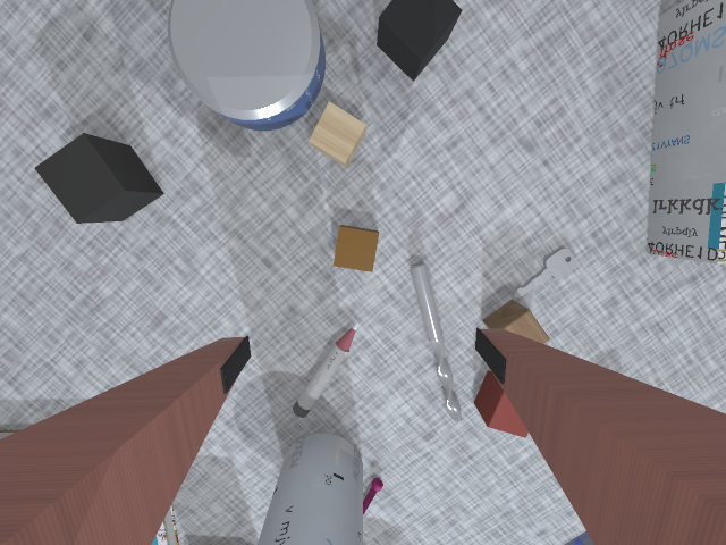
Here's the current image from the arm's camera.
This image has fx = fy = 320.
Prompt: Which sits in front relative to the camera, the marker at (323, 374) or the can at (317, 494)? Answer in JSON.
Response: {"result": "can"}

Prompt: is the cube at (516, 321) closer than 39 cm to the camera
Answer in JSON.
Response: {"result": true}

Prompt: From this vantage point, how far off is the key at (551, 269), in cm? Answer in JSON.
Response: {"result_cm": 23.1}

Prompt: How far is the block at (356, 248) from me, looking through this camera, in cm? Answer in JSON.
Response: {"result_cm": 20.9}

